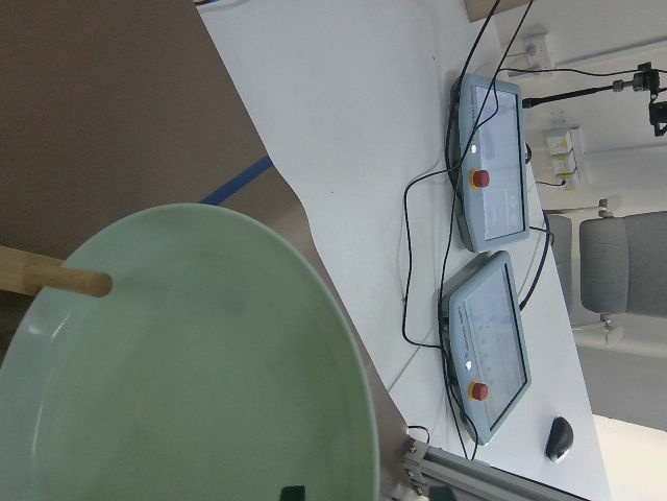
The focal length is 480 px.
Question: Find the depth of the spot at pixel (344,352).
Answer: 16.2 cm

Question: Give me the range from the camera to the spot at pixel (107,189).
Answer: 32.3 cm

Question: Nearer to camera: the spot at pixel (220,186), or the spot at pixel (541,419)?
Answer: the spot at pixel (220,186)

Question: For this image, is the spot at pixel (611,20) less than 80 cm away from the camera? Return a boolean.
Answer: false

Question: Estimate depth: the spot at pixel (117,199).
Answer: 32.7 cm

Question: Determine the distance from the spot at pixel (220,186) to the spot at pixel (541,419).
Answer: 102.9 cm

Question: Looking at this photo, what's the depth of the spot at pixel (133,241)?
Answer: 21.1 cm

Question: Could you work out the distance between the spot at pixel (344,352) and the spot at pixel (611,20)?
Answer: 215.6 cm

